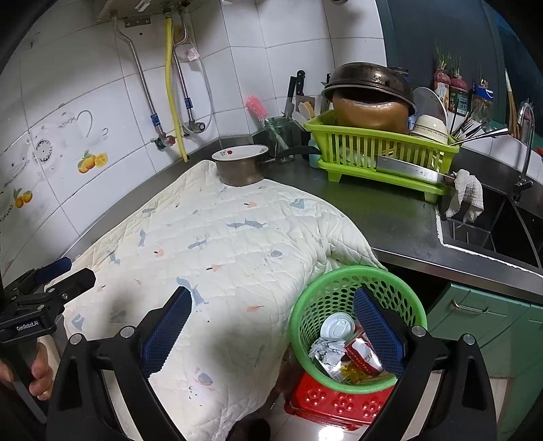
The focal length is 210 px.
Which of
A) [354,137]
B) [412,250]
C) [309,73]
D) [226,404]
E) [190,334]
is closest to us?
[226,404]

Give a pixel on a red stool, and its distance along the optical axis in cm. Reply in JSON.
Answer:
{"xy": [339, 404], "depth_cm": 38.8}

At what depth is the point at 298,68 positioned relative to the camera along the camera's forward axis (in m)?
0.643

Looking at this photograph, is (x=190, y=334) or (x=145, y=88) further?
(x=145, y=88)

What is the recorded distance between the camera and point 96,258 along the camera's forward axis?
43.5 cm

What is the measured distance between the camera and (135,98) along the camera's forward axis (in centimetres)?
44.8

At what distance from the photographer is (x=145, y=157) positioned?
55.3cm

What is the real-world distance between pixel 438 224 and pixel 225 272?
507 millimetres

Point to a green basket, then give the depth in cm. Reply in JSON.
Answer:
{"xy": [343, 278], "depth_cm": 43.8}

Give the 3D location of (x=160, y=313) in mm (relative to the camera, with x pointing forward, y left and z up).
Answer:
(82, 52, -39)

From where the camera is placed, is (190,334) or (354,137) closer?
(190,334)

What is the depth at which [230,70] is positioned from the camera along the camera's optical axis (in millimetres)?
561

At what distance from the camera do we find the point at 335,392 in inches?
16.34

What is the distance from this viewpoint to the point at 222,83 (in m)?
0.609

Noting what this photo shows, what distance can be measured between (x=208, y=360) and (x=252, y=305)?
116mm

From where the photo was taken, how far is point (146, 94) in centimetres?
45.0

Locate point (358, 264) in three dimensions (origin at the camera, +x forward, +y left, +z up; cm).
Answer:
(42.6, -19.3, -7.5)

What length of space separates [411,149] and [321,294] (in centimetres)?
40.9

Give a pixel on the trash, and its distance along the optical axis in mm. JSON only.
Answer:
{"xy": [343, 349], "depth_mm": 366}

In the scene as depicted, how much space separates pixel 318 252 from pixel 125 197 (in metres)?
0.568
